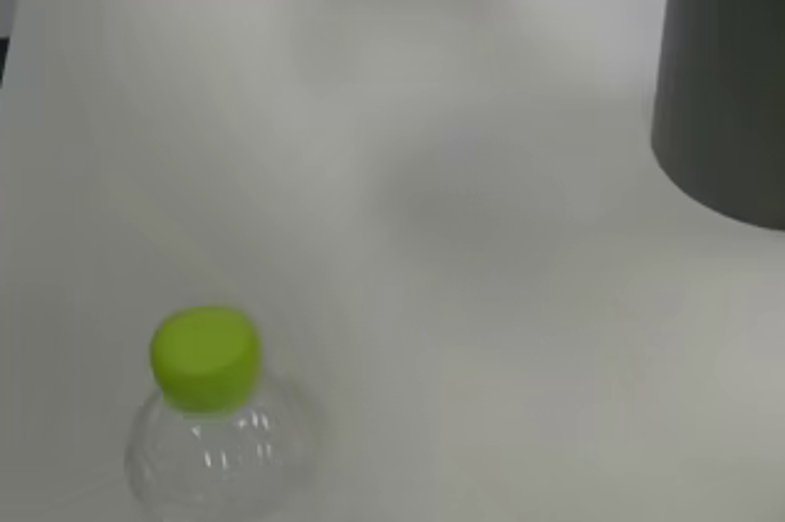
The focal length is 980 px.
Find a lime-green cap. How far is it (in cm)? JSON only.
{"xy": [196, 362], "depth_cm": 26.5}
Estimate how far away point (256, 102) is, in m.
0.680
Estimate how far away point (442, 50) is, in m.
0.725
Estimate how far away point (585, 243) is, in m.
0.586
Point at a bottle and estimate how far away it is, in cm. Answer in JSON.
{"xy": [226, 466], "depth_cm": 28.0}
